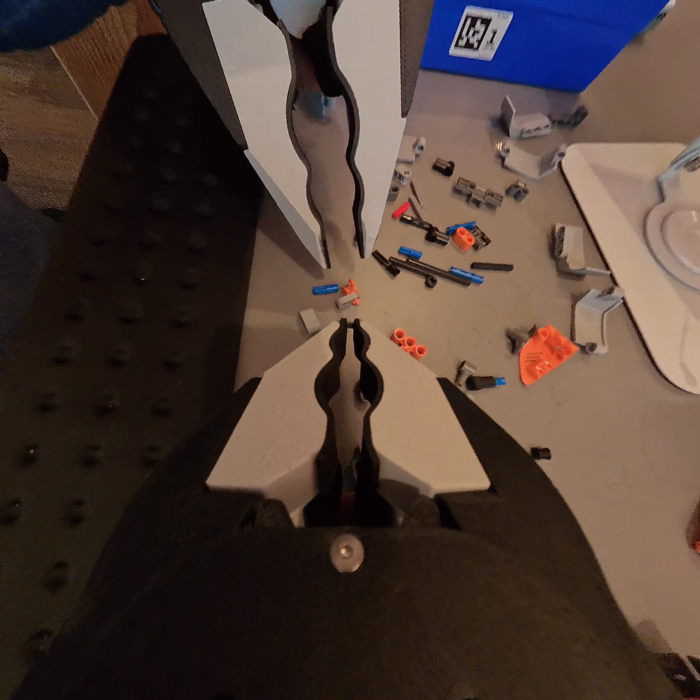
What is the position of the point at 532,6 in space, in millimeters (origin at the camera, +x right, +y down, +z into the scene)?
(139, -262, 224)

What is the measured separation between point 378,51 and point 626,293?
0.772 feet

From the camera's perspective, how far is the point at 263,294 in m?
0.181

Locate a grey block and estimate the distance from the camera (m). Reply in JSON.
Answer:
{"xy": [308, 317], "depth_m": 0.173}

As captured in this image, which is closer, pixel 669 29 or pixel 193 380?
pixel 193 380

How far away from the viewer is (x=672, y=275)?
23.0 centimetres

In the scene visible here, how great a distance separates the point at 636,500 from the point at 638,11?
362 mm

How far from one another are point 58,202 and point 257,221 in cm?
132.4

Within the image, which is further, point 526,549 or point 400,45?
point 400,45

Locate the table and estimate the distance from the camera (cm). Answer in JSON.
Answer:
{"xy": [536, 417], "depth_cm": 18.4}

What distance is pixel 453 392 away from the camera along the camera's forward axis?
90 millimetres

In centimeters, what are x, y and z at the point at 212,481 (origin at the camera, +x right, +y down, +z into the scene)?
(-3.0, 2.9, 6.4)

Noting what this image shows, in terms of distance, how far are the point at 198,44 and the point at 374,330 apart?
0.389ft

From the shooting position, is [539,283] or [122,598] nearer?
[122,598]

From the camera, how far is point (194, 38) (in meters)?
0.101

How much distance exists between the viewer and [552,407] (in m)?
0.187

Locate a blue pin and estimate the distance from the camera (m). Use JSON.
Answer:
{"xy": [326, 290], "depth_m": 0.183}

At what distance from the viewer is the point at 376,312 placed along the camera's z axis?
0.189 m

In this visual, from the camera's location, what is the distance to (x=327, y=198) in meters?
0.209

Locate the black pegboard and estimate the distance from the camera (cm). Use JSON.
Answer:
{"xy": [132, 265], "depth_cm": 15.3}

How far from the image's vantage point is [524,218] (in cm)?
23.2
